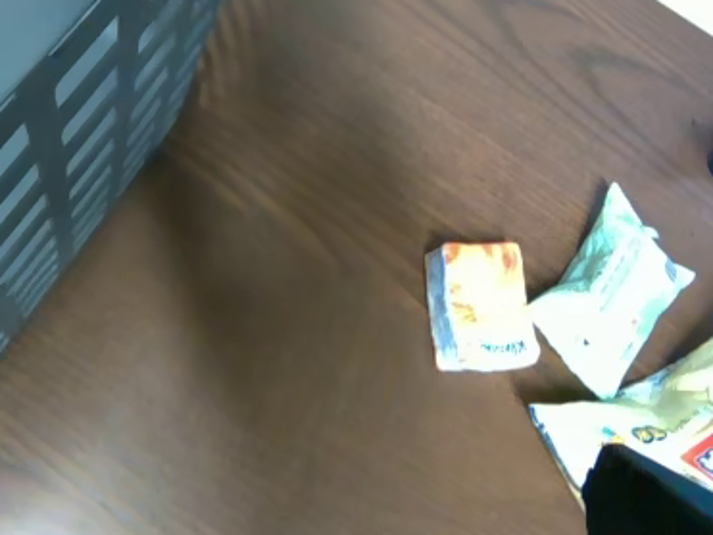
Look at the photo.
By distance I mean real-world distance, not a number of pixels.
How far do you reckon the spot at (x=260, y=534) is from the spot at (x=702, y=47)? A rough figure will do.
roughly 0.51 meters
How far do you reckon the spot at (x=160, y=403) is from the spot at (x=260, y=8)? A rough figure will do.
roughly 0.26 meters
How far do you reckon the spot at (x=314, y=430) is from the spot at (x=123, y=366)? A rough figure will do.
roughly 0.11 meters
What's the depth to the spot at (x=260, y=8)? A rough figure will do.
roughly 0.41 meters
